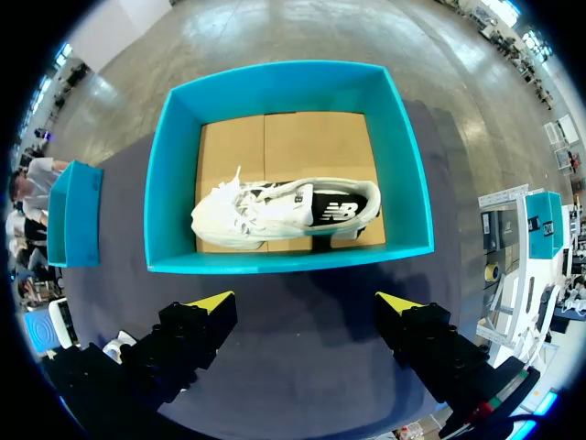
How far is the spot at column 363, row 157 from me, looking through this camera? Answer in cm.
Roughly 34.1 cm.

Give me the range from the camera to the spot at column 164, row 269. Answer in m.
Roughly 0.187 m.

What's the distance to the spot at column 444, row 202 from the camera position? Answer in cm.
Roughly 34.5 cm.

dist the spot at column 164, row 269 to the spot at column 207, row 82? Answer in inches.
Roughly 11.4 in.

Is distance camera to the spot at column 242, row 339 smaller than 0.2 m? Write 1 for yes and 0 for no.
0

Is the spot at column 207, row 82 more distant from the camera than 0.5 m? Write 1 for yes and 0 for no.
0

